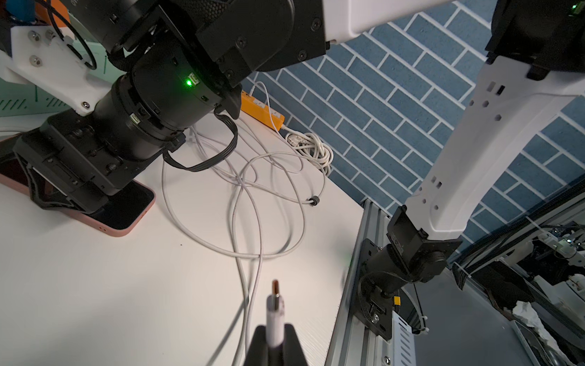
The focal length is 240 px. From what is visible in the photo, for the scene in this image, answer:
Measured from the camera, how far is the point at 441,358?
0.393 m

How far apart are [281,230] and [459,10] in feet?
1.797

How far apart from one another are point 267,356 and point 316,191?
1.544 feet

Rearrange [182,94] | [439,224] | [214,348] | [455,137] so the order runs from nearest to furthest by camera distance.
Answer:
[182,94] → [214,348] → [455,137] → [439,224]

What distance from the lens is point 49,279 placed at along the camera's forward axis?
0.551ft

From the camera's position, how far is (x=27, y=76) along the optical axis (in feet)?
0.510

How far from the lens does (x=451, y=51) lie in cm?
54.5

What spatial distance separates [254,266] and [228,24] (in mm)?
251

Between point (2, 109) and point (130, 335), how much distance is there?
0.269 metres

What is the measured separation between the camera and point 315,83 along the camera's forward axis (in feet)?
2.125

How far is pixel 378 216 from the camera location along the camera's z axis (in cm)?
65.0

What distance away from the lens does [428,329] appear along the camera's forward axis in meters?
0.411

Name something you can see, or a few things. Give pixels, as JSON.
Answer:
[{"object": "charging cable", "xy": [274, 307]}]

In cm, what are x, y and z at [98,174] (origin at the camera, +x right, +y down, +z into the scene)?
(-14.1, -0.6, 16.0)

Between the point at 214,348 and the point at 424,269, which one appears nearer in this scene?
the point at 214,348

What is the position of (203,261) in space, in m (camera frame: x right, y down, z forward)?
(-0.104, 0.085, 0.259)

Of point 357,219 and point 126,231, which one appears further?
point 357,219

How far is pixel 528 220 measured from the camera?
1.883 feet
